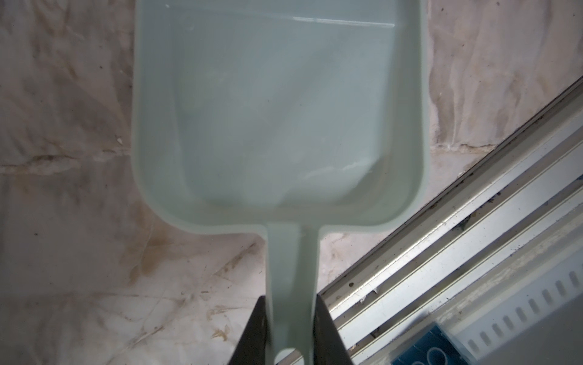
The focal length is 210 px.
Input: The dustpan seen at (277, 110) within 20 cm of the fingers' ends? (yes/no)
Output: yes
